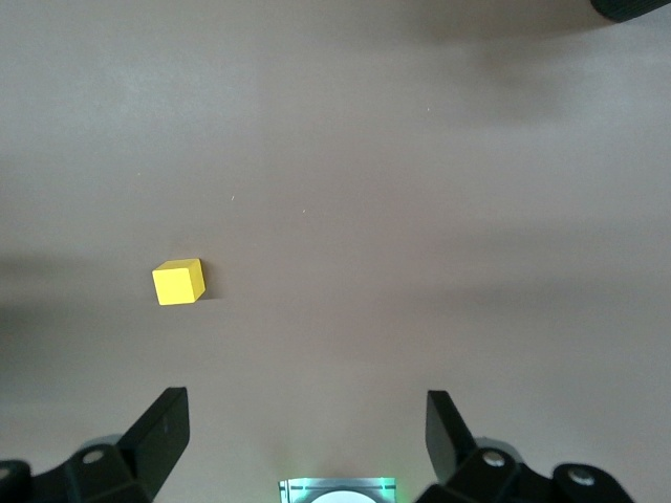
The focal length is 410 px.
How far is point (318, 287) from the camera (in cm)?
59.0
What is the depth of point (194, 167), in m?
0.546
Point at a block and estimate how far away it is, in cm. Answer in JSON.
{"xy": [178, 282], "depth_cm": 53.9}
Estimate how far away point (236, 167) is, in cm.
54.5
